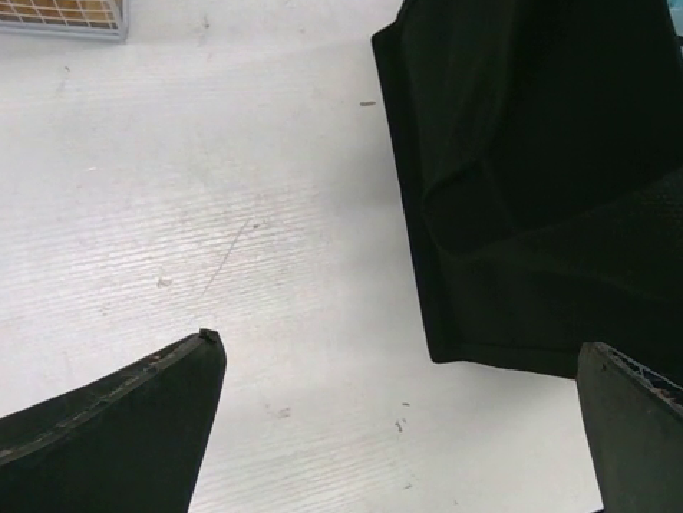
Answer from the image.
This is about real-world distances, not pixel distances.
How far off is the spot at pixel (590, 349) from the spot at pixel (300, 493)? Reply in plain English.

The spot at pixel (590, 349) lies at a distance from the spot at pixel (300, 493) of about 0.34 m.

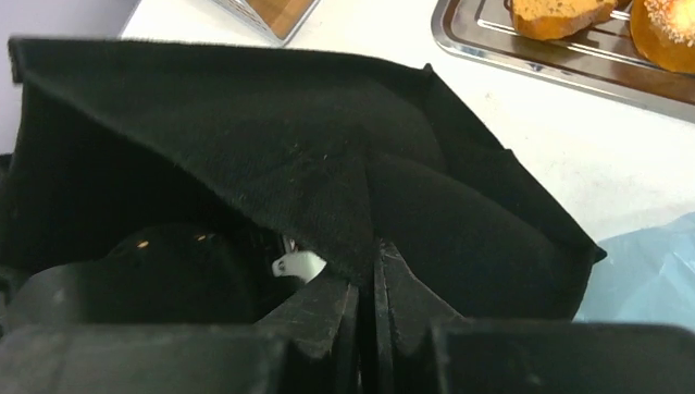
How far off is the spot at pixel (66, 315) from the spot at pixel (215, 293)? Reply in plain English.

The spot at pixel (66, 315) lies at a distance from the spot at pixel (215, 293) of about 0.05 m.

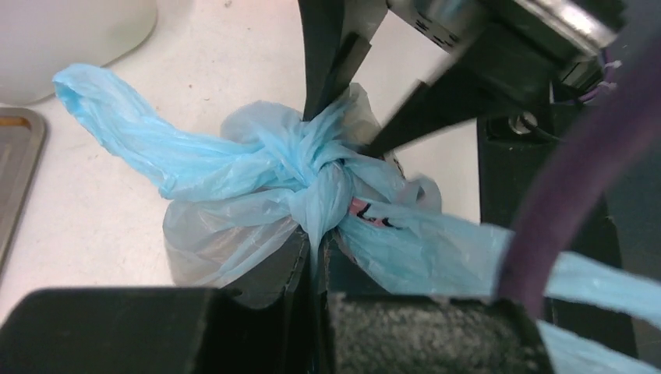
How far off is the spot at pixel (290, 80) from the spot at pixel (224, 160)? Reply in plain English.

The spot at pixel (290, 80) lies at a distance from the spot at pixel (224, 160) of about 0.27 m.

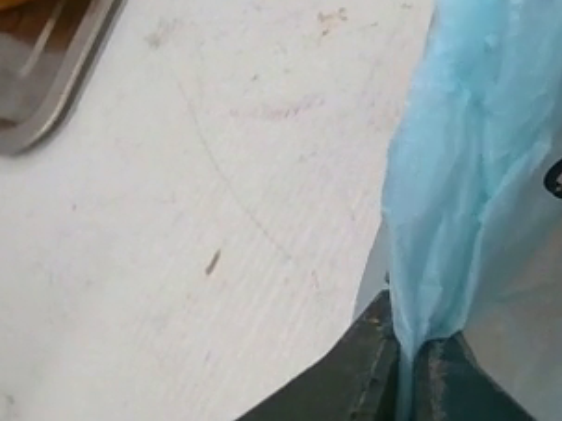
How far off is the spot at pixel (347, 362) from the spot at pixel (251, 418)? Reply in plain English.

The spot at pixel (347, 362) lies at a distance from the spot at pixel (251, 418) of about 0.02 m.

